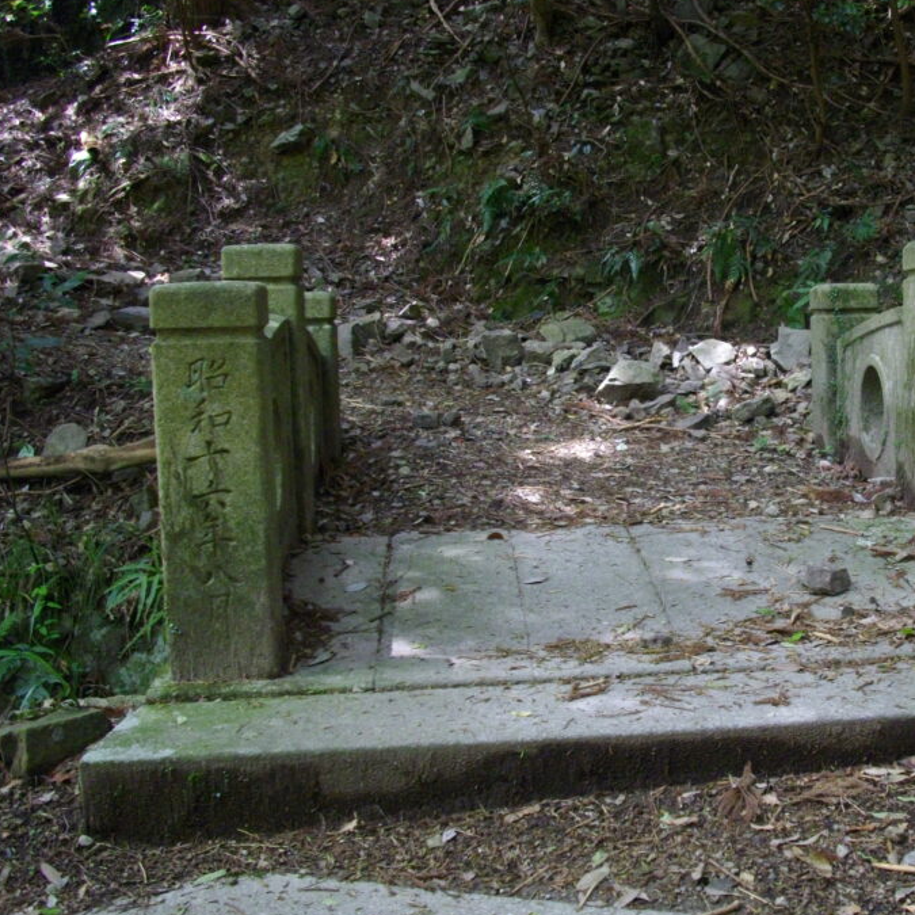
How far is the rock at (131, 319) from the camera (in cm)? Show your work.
Edge pixels: (111, 319), (150, 319)
Physical span: about 22.8 cm
Span in pixels = 150 - 111 = 39 px
Focal length: about 1480 px
Distance from the camera = focal length * physical span / span in pixels = 1480 * 22.8 / 39 = 865.2 cm
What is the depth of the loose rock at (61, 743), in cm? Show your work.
Edge pixels: (2, 759), (113, 721)
Physical span: about 28.4 cm
Span in pixels = sqrt((113 - 2)^2 + (759 - 721)^2) = 117 px
Distance from the camera = focal length * physical span / span in pixels = 1480 * 28.4 / 117 = 359.2 cm
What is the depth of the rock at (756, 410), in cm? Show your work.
Edge pixels: (731, 415), (776, 403)
Physical span: about 21.5 cm
Span in pixels = sqrt((776 - 731)^2 + (415 - 403)^2) = 47 px
Distance from the camera = focal length * physical span / span in pixels = 1480 * 21.5 / 47 = 677.0 cm
